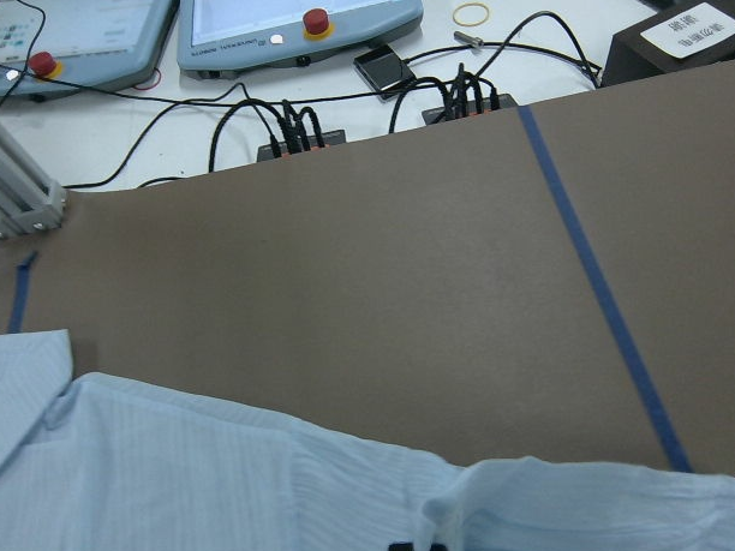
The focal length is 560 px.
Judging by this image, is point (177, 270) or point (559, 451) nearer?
point (559, 451)

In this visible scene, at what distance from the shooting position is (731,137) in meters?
0.398

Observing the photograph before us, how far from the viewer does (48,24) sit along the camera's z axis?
2.422 feet

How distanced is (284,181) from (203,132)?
0.816 feet

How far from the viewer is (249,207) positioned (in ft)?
1.401

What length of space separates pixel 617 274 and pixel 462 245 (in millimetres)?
100

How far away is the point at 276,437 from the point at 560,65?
50.8cm

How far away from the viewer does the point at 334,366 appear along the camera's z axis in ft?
1.143

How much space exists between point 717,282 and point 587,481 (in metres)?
0.165

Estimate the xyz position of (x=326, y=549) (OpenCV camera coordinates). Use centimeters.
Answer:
(-2.2, 14.5, 29.4)

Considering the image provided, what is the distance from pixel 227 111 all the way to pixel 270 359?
0.392 m

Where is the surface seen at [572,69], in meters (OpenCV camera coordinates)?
(0.223, -0.226, 0.605)

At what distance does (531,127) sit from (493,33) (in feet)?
0.931

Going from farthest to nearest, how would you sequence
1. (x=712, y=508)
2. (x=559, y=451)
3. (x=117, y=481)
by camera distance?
(x=117, y=481) > (x=559, y=451) > (x=712, y=508)

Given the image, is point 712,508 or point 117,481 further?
point 117,481

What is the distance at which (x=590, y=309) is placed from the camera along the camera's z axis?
0.344 metres

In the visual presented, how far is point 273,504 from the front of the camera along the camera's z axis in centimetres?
30.9

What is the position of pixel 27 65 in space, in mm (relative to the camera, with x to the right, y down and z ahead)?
(-423, -261, 689)

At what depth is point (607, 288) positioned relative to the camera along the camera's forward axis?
35.0 centimetres

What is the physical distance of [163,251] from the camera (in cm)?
41.6

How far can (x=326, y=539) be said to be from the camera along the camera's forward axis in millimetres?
296

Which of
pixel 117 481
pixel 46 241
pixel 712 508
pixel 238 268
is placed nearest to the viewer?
pixel 712 508

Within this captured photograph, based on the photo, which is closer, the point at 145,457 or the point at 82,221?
the point at 145,457
